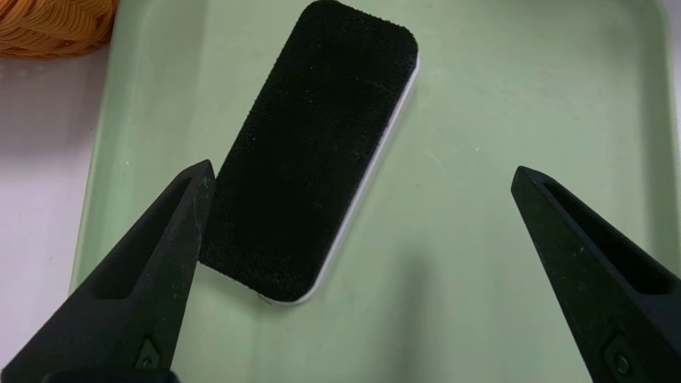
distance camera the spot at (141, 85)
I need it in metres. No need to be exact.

About 0.21 metres from the camera.

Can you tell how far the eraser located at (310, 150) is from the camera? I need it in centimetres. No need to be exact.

I'd estimate 17 centimetres.

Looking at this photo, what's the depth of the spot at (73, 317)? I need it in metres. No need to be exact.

Roughly 0.07 metres from the viewpoint.

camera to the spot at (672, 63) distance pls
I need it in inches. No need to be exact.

8 inches from the camera.

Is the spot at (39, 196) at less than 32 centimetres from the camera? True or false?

True.

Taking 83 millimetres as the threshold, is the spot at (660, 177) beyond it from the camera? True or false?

True.

